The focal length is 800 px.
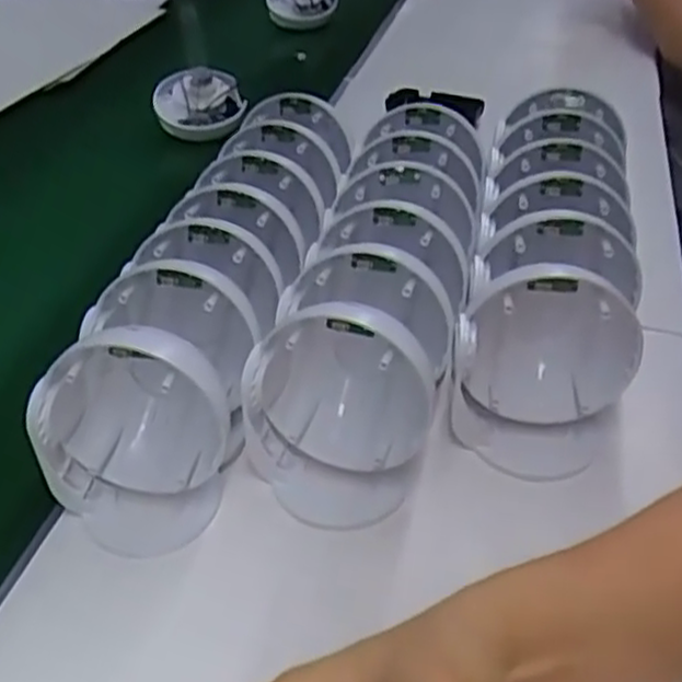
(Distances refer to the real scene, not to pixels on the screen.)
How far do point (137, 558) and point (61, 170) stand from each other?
836 millimetres

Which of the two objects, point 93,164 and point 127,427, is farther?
point 93,164

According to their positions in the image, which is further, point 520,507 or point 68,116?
point 68,116

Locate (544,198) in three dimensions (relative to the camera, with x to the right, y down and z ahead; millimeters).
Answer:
(142, -99, 564)

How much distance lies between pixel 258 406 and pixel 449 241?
0.174m

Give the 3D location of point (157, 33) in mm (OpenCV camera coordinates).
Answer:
(-276, -462, 1174)

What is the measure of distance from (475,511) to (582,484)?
0.225 feet

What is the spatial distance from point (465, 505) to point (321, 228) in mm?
226

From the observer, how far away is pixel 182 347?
0.447m

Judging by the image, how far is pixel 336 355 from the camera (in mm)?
504

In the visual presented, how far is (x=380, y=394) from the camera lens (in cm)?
51.9

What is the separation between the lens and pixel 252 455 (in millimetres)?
503

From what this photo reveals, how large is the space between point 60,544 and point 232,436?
12.2 centimetres

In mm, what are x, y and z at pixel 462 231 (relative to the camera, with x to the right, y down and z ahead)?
(89, -81, 594)

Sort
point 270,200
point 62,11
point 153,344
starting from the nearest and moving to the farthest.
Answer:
point 153,344 < point 270,200 < point 62,11

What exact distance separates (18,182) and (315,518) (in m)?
0.853

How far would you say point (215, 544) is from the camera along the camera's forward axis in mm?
481

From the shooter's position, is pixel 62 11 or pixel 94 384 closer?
pixel 94 384

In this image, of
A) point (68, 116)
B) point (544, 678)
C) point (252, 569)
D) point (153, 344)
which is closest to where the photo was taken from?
point (544, 678)

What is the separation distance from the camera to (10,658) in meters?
0.427

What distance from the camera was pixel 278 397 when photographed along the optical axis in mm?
500

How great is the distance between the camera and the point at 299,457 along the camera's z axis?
513 mm

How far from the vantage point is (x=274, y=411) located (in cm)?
50.2
